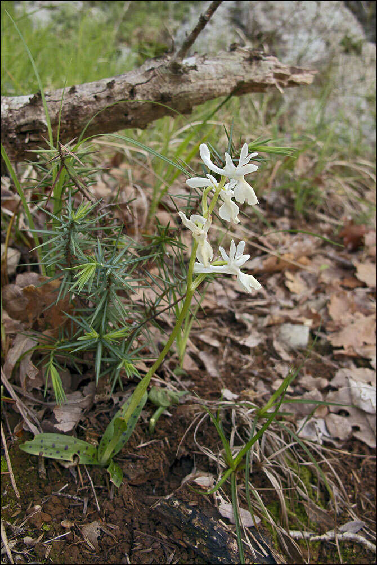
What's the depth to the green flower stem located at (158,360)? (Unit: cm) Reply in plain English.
The camera sees the green flower stem located at (158,360) at a depth of 41.2 centimeters.

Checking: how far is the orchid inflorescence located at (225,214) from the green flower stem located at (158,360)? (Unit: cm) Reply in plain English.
The estimated distance from the green flower stem located at (158,360) to the orchid inflorescence located at (225,214) is 12.6 centimeters.

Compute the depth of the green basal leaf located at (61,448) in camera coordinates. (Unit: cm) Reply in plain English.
The camera's distance to the green basal leaf located at (61,448) comes out to 46.7 centimeters.

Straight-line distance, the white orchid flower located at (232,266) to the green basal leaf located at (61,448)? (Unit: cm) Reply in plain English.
The segment joining the white orchid flower located at (232,266) and the green basal leaf located at (61,448) has a length of 22.5 centimeters.

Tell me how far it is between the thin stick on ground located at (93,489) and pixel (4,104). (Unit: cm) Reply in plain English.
The 3D distance between the thin stick on ground located at (93,489) and pixel (4,104) comes to 38.4 centimeters.

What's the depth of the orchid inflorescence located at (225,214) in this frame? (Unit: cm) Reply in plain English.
The z-distance from the camera to the orchid inflorescence located at (225,214) is 35.5 centimeters.

